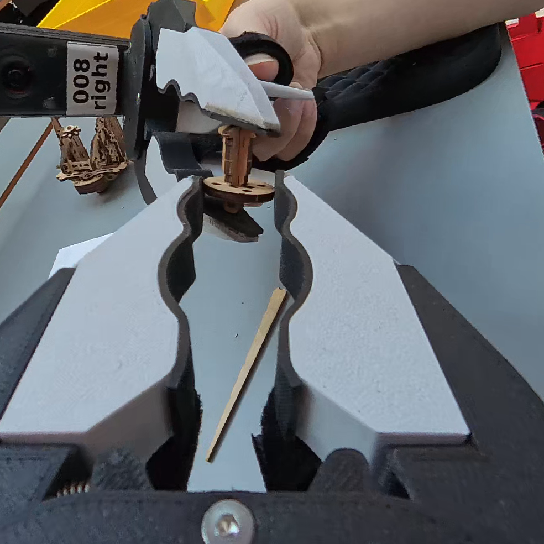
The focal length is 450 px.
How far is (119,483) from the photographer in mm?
60

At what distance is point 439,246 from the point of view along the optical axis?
10.12 inches

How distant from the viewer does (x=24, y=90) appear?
0.684 ft

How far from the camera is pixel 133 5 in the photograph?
0.50m

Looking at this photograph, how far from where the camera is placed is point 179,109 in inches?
8.47

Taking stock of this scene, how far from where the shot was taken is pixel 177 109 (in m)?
0.21

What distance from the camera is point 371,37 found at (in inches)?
11.41

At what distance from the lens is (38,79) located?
8.28 inches

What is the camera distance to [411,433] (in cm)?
6.9
